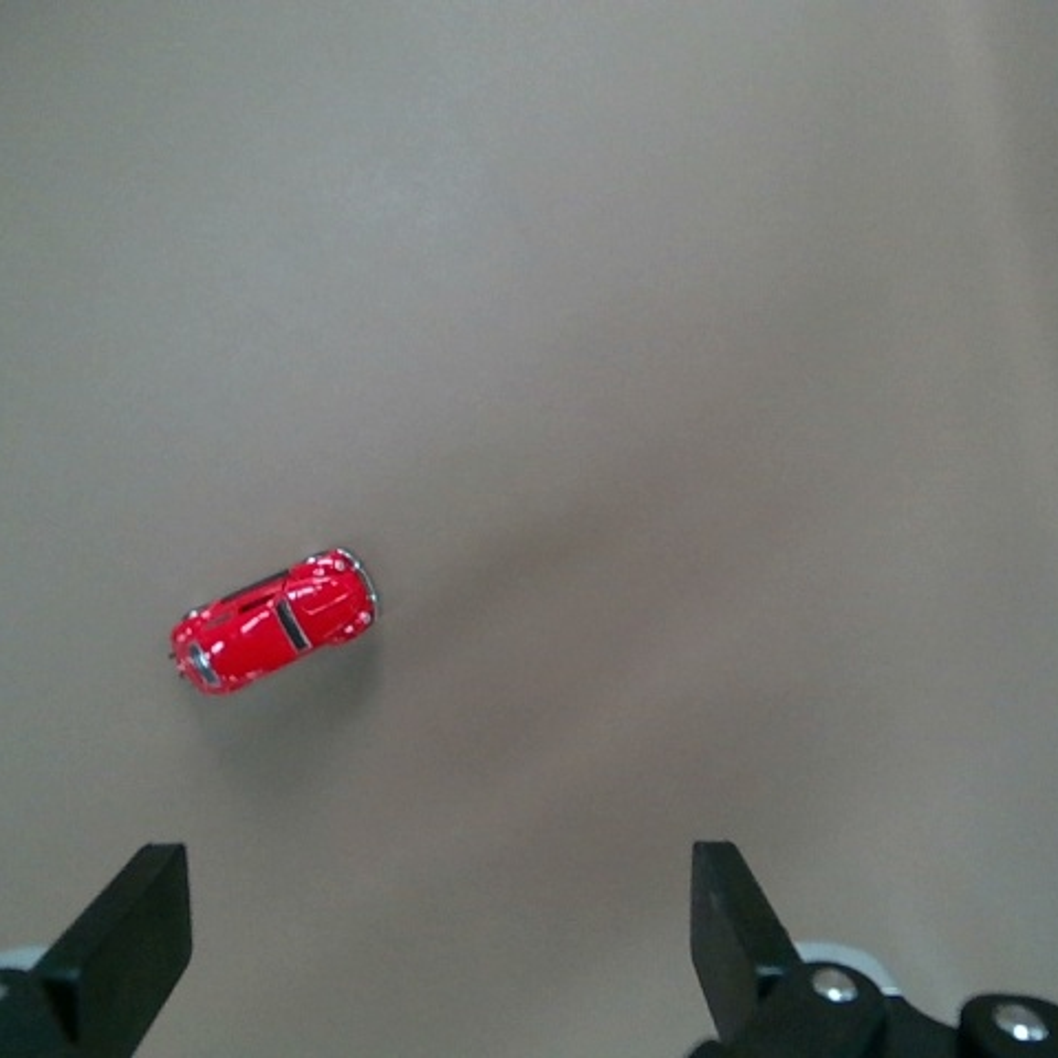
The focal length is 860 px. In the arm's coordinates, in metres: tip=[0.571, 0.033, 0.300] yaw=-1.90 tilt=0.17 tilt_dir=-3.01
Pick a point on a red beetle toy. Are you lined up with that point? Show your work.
Red beetle toy: at (316, 605)
Spot straight below the gripper: (433, 517)
Offset right in the image ≈ -0.060 m
Offset up in the image ≈ -0.031 m
Image right, in the arm's axes = (cos(yaw), sin(yaw)) = (cos(-1.90), sin(-1.90)) = (-0.323, -0.946)
Image up, in the arm's axes = (-sin(yaw), cos(yaw)) = (0.946, -0.323)
Move = offset right × image right + offset up × image up = -0.060 × (-0.323, -0.946) + (-0.031) × (0.946, -0.323) = (-0.010, 0.067) m
Target = tip + move = (0.571, 0.033) + (-0.010, 0.067) = (0.561, 0.100) m
Length of the move = √((-0.010)² + 0.067²) = 0.068 m
Lined up (within 0.02 m)? 0.068 ≥ 0.02, so no
